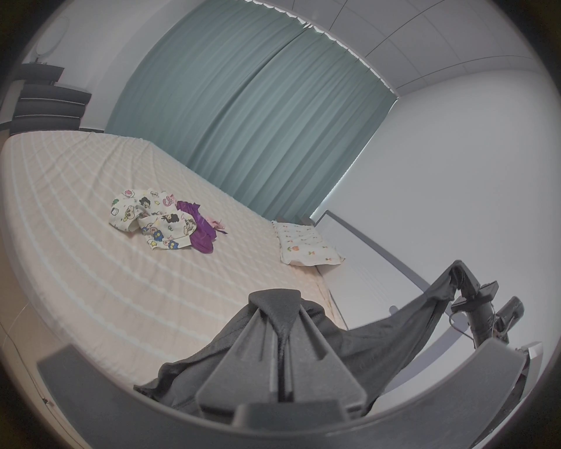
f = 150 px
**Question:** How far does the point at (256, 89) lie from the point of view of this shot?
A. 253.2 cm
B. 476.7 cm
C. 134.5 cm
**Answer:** C

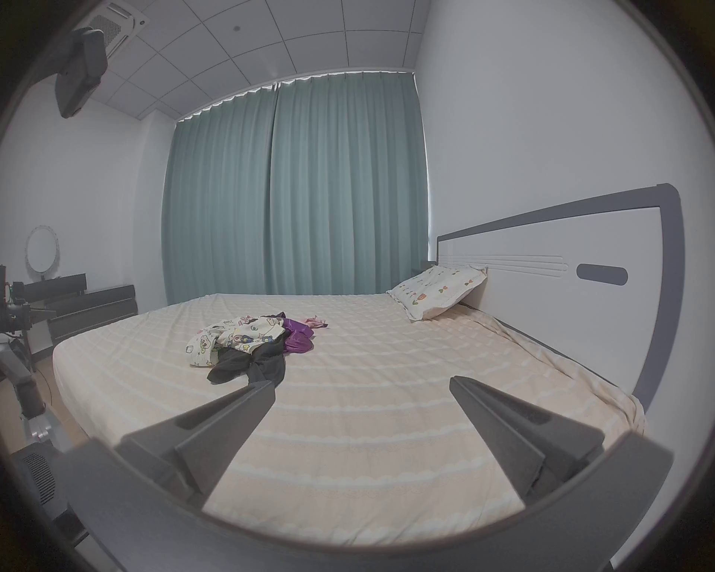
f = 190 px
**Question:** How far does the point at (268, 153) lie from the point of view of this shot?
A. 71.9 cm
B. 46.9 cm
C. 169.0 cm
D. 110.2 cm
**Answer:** C

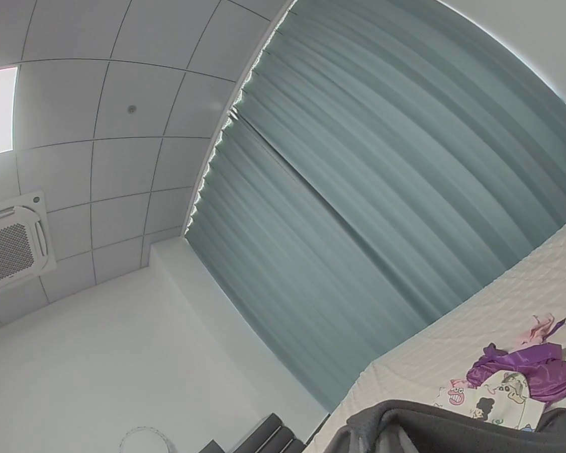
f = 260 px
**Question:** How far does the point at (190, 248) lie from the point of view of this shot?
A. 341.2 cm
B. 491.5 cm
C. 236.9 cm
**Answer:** A

